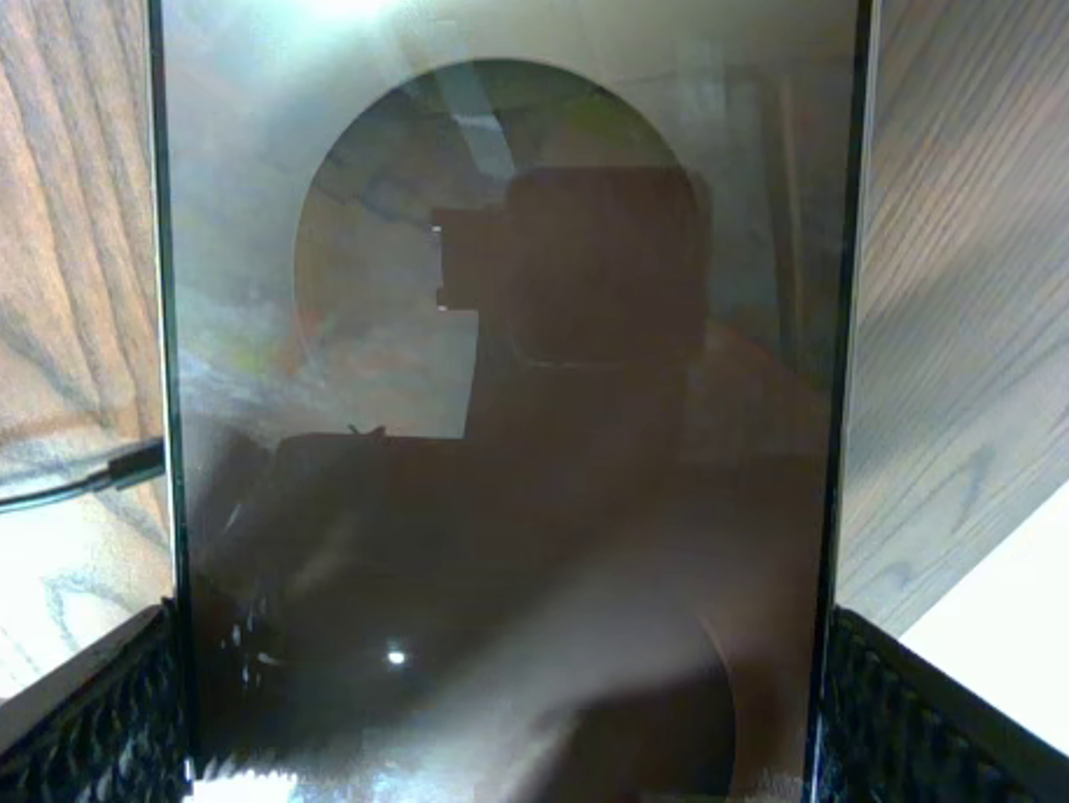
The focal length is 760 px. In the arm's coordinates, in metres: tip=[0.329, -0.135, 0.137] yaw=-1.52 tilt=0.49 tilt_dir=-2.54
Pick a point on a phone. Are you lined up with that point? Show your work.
Phone: pixel (507, 164)
Spot straight below the gripper: (509, 652)
Error right in the image ~ 0.010 m
Error up in the image ~ 0.045 m
Image right, in the arm's axes = (cos(yaw), sin(yaw)) = (cos(-1.52), sin(-1.52)) = (0.051, -0.999)
Image up, in the arm's axes = (-sin(yaw), cos(yaw)) = (0.999, 0.051)
Move = error right * image right + error up * image up = 0.010 * (0.051, -0.999) + 0.045 * (0.999, 0.051) = (0.045, -0.008) m
Goal = tip + move = (0.329, -0.135) + (0.045, -0.008) = (0.374, -0.143) m
Length of the move = sqrt(0.045**2 + (-0.008)**2) = 0.046 m
Lined up (within 0.02 m)? 0.046 >= 0.02, so no
